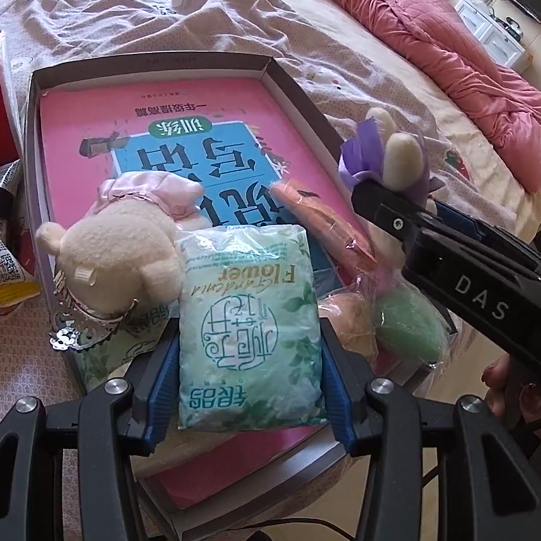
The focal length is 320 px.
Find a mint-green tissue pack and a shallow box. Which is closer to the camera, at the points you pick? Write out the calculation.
Mint-green tissue pack: at (249, 317), depth ≈ 9.8 cm
Shallow box: at (152, 63), depth ≈ 22.4 cm
Compare the depths: 9.8 < 22.4
Answer: mint-green tissue pack
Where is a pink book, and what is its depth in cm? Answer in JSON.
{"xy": [90, 132], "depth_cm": 19.2}
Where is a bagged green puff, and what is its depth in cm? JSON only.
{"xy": [408, 322], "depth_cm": 17.0}
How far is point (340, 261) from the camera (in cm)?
20.1
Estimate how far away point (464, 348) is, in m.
0.277
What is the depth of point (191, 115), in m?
0.235
